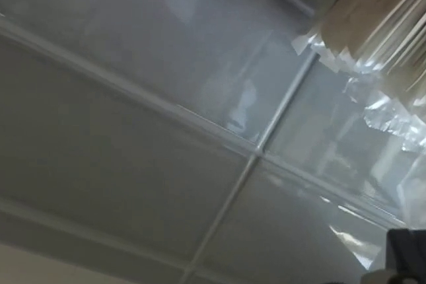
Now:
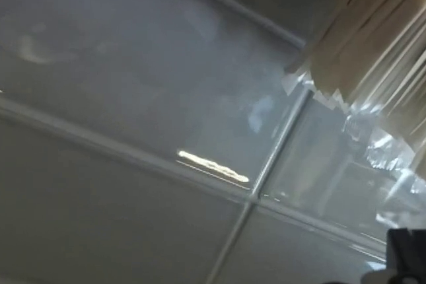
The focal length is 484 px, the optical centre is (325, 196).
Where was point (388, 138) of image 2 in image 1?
[385, 99]
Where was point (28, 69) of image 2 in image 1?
[68, 15]
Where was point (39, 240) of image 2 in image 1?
[64, 175]
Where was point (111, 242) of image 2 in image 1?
[128, 182]
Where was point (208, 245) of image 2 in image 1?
[215, 192]
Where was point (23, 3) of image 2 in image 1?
out of view
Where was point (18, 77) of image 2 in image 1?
[58, 22]
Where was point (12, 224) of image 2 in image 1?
[41, 158]
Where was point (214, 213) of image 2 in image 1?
[223, 162]
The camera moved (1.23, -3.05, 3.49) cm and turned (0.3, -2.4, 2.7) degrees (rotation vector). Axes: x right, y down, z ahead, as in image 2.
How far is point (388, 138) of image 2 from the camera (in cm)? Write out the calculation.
Same point in image 1: (385, 99)
Lens distortion: small
With the camera's turn undone = (385, 99) rotated by (-0.3, 2.4, -2.7) degrees = (401, 98)
Shift in y = 98 - 138 = -40 px
Pixels from centre = 98 - 196 = -98 px
Depth = (focal length · move down - pixels from centre · move ahead) / shift = (484 · (-3.05) - (-98) · 3.49) / (-40) = (-1476.2 - (-342.02)) / (-40) = -1134.18 / (-40) = 28.4 cm
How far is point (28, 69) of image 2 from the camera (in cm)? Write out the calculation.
Same point in image 1: (68, 15)
Lens distortion: small
With the camera's turn undone = (68, 15) rotated by (-0.3, 2.4, -2.7) degrees = (86, 33)
Shift in x = 86 - 28 = 58 px
Pixels from centre = 86 - 325 = -239 px
Depth = (focal length · move right - pixels from centre · move ahead) / shift = (484 · 1.23 - (-239) · 3.49) / 58 = (595.32 - (-834.11)) / 58 = 1429.43 / 58 = 24.6 cm
